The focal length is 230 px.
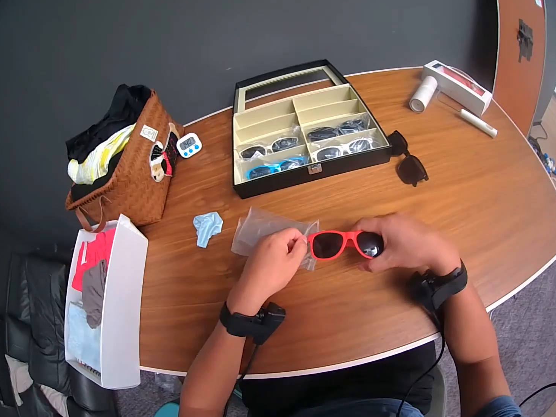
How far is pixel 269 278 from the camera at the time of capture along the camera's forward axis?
30.3cm

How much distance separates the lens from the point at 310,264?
15.50 inches

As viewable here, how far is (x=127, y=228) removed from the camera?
0.452 m

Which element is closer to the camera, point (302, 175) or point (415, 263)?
point (415, 263)

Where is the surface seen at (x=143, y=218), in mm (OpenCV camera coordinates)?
(-329, 24, 506)

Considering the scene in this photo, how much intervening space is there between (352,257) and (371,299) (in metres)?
0.081

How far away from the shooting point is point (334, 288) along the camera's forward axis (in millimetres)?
364

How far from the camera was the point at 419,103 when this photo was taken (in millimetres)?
483

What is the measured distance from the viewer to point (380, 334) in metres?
0.306

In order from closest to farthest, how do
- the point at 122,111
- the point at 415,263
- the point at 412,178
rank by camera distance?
the point at 415,263 < the point at 412,178 < the point at 122,111

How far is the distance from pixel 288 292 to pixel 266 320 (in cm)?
7.8

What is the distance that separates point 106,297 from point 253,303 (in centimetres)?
31.7

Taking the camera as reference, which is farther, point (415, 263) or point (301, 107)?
point (301, 107)

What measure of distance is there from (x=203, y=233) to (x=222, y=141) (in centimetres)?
27.4

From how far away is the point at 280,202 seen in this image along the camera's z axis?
1.549 ft

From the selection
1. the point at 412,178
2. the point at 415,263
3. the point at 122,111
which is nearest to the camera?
the point at 415,263

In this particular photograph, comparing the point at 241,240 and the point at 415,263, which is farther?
the point at 241,240

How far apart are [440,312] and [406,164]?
0.995 feet

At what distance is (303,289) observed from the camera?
1.227ft

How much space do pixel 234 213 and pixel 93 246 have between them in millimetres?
388

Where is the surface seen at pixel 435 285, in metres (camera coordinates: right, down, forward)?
(0.223, 0.107, 0.262)

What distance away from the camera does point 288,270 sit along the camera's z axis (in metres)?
0.313

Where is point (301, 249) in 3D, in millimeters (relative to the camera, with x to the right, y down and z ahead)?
(34, 60, 340)
